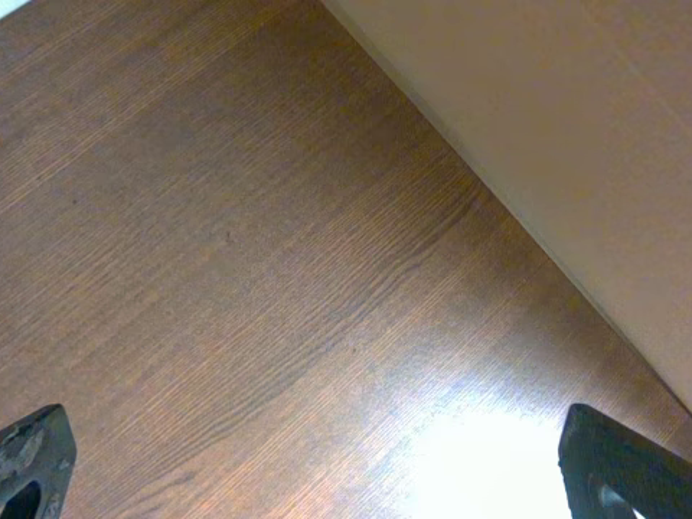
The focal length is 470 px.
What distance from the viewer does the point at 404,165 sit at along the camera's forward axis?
1.496ft

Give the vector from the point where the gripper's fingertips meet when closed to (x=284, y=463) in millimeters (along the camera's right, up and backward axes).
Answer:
(-47, -138, -299)

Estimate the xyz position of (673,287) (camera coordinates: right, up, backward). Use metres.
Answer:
(0.258, -0.022, -0.381)

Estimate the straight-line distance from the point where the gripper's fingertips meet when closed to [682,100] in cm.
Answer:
30.3

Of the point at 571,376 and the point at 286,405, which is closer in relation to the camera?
the point at 286,405

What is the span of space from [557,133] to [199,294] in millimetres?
318

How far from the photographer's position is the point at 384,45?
44.8 cm

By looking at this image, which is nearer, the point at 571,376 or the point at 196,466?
the point at 196,466

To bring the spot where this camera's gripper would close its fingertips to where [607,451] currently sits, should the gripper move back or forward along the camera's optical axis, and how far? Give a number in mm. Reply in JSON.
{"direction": "back", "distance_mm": 18}

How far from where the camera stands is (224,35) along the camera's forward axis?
44.3cm

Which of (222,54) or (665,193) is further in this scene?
(222,54)

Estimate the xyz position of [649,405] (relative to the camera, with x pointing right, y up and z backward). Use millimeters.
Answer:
(293, -142, -466)

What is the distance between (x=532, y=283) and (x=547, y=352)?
2.63 inches

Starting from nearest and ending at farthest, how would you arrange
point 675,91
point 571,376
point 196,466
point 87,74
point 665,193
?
point 675,91 < point 665,193 < point 196,466 < point 87,74 < point 571,376

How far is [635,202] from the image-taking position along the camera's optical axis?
35.5 cm

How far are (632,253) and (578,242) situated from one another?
0.05 m

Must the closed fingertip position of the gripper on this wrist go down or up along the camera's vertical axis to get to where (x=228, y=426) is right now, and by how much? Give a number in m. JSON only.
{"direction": "down", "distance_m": 0.106}

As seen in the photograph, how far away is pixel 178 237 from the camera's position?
406 mm

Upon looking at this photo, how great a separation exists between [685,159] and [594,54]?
3.46 inches

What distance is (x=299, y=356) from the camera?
410 mm

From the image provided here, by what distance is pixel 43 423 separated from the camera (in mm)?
81

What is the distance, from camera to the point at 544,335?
456mm

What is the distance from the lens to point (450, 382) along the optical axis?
17.01 inches

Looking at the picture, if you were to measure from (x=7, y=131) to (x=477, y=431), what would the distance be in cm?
49.7

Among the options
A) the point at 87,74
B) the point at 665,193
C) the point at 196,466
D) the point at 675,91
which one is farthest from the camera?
the point at 87,74

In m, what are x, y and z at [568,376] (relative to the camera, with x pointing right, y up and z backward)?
(0.211, -0.112, -0.455)

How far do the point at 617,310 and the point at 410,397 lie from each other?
213 mm
